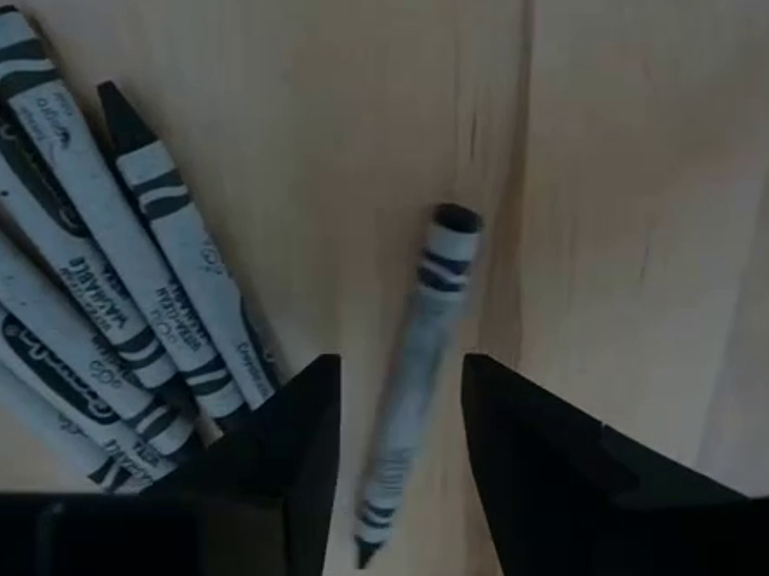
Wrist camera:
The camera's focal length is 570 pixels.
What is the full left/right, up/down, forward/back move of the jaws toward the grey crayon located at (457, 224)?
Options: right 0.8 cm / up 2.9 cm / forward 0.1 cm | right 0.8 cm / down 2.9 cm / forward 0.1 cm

right 0.8 cm / up 2.9 cm / forward 0.1 cm

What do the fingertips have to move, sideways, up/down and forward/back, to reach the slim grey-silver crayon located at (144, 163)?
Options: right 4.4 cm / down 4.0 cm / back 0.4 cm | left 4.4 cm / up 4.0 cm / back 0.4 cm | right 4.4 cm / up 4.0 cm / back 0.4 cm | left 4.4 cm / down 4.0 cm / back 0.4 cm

left 4.4 cm / up 4.0 cm / back 0.4 cm

